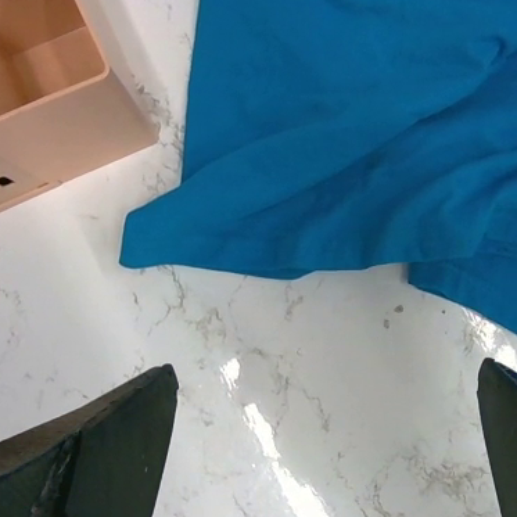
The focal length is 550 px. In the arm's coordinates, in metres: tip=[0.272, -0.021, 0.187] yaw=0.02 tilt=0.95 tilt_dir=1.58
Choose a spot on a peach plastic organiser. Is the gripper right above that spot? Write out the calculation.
Peach plastic organiser: pixel (53, 115)
Going straight down, the gripper lands at: (323, 359)
Gap right in the picture ≈ -0.124 m
Gap up in the picture ≈ 0.114 m
Picture right, in the arm's axes = (cos(yaw), sin(yaw)) = (cos(0.02), sin(0.02)) = (1.000, 0.020)
Picture up, in the arm's axes = (-sin(yaw), cos(yaw)) = (-0.020, 1.000)
Move = gap right × picture right + gap up × picture up = -0.124 × (1.000, 0.020) + 0.114 × (-0.020, 1.000) = (-0.126, 0.112) m
Goal = tip + move = (0.272, -0.021) + (-0.126, 0.112) = (0.146, 0.091) m
Length of the move = √((-0.126)² + 0.112²) = 0.169 m
Lined up (within 0.02 m)? 0.169 ≥ 0.02, so no
